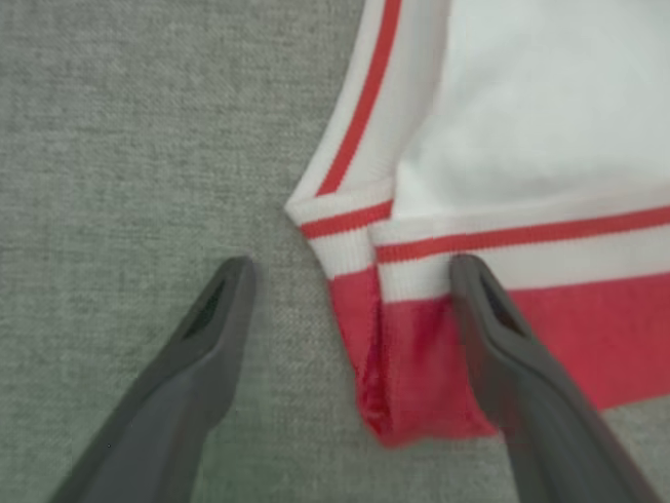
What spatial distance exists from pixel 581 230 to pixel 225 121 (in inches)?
3.03

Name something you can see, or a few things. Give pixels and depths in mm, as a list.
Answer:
- garment [654, 89]: 107 mm

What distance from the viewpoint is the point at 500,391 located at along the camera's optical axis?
0.260ft

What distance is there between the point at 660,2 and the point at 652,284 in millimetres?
64

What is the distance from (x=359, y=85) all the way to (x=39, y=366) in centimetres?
8.5

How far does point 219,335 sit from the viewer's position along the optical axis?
8.3 cm

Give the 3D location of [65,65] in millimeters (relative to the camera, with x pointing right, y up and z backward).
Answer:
(-56, 39, -102)

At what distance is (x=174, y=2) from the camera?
0.104 metres

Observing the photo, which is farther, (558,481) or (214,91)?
(214,91)

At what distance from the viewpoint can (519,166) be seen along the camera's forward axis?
4.02 inches

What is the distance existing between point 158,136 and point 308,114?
0.101 feet

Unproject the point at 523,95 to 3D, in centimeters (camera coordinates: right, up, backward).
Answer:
(4.0, 3.3, -10.4)

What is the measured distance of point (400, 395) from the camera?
97mm

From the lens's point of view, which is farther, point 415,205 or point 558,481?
point 415,205

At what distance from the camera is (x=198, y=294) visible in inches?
3.91

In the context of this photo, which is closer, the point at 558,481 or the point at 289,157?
the point at 558,481

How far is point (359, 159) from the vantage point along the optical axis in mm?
101

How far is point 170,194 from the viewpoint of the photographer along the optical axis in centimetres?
10.1
